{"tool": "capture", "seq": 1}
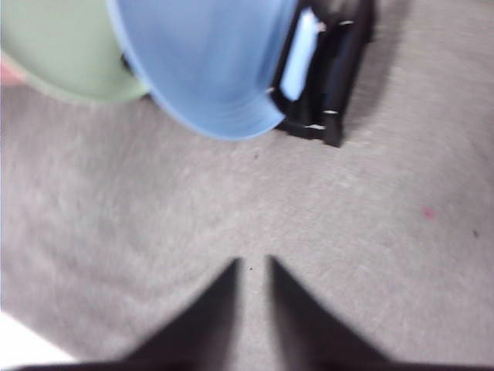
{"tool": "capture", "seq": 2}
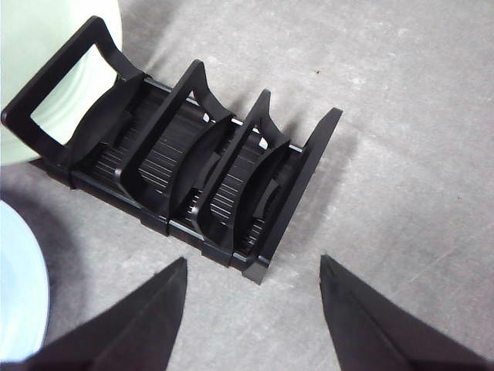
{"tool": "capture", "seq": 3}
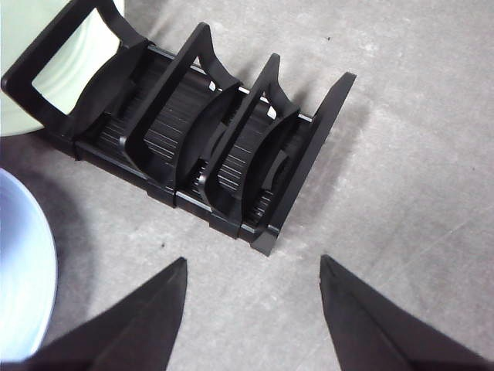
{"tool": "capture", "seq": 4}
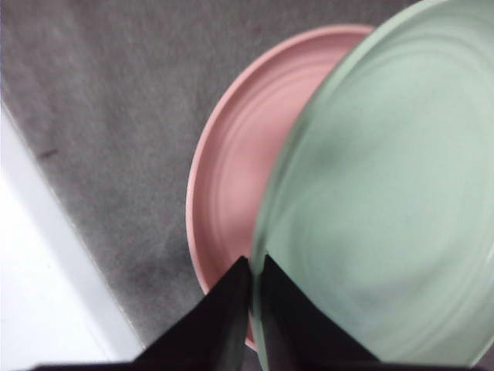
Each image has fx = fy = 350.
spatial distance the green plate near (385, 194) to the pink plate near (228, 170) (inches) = 3.8
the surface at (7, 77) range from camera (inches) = 7.0
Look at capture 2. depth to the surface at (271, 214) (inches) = 9.4
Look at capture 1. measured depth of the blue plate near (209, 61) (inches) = 11.0
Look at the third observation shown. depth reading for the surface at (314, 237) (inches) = 10.5
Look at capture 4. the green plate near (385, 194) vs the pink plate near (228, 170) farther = pink plate
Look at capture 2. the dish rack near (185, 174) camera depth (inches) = 10.4
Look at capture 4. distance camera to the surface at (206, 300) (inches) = 3.5
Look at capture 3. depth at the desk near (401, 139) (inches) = 11.7
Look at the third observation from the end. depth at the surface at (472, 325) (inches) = 10.2
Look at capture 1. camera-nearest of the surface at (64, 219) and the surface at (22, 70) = surface at (22, 70)
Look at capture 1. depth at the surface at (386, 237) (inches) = 11.6
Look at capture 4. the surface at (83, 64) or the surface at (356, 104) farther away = surface at (83, 64)
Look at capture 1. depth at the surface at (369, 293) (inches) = 11.4
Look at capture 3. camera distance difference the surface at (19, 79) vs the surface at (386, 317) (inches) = 5.4
